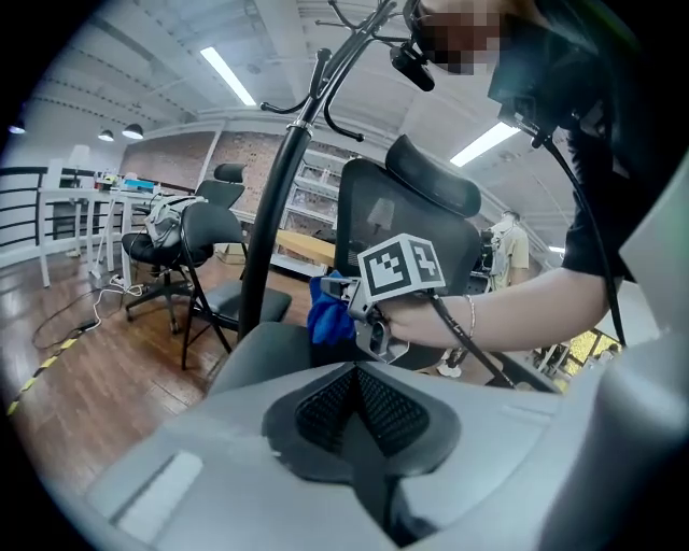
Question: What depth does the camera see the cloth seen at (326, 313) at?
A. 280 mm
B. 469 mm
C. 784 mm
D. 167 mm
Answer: A

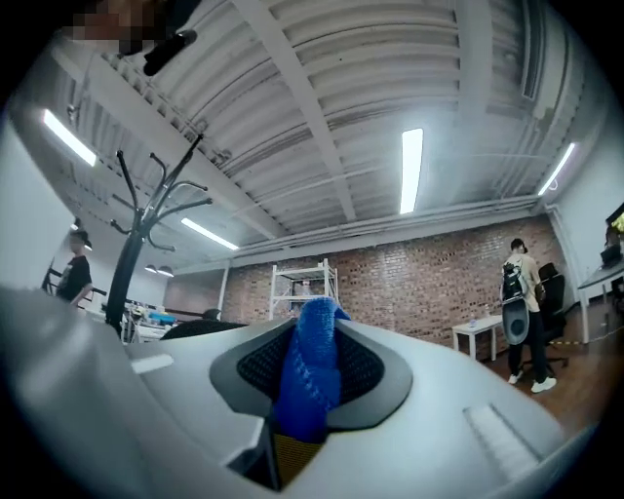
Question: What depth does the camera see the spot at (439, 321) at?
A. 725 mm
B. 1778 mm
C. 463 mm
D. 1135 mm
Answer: B

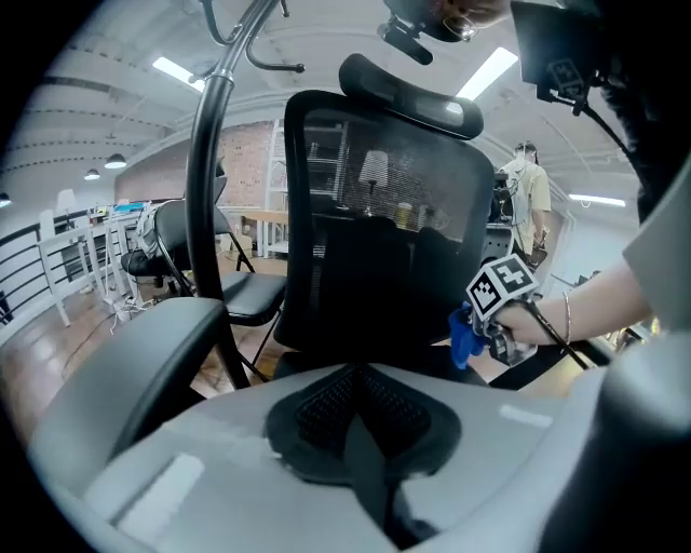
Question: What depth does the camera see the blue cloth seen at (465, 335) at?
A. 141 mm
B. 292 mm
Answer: B

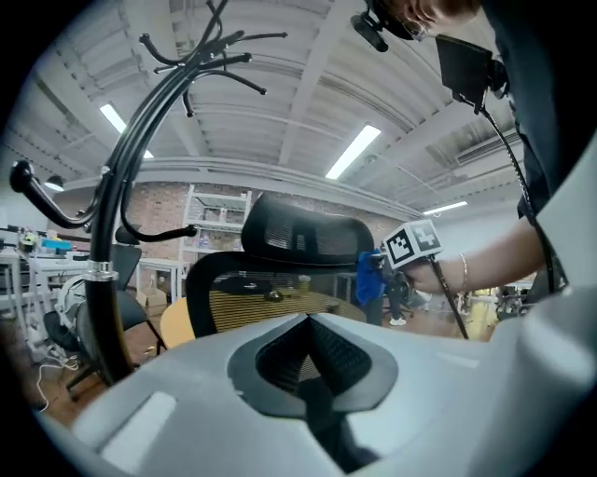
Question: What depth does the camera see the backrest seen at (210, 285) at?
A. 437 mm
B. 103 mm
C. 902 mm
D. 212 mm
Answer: D

